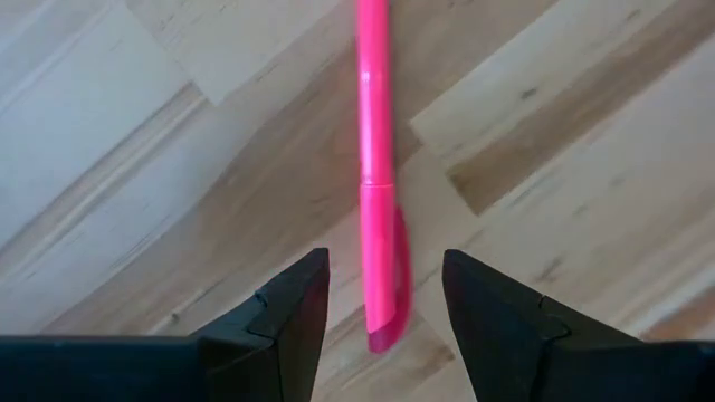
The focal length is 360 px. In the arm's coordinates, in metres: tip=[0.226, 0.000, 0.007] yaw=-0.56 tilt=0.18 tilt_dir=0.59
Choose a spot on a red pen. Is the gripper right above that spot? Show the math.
Red pen: pixel (380, 212)
Going straight down, the gripper lands at: (385, 250)
Gap right in the picture ≈ -0.003 m
Gap up in the picture ≈ 0.014 m
Picture right, in the arm's axes = (cos(yaw), sin(yaw)) = (cos(-0.56), sin(-0.56)) = (0.847, -0.531)
Picture up, in the arm's axes = (-sin(yaw), cos(yaw)) = (0.531, 0.847)
Move = gap right × picture right + gap up × picture up = -0.003 × (0.847, -0.531) + 0.014 × (0.531, 0.847) = (0.005, 0.013) m
Goal = tip + move = (0.226, 0.000) + (0.005, 0.013) = (0.231, 0.013) m
Length of the move = √(0.005² + 0.013²) = 0.014 m
Lined up (within 0.02 m)? 0.014 < 0.02, so yes
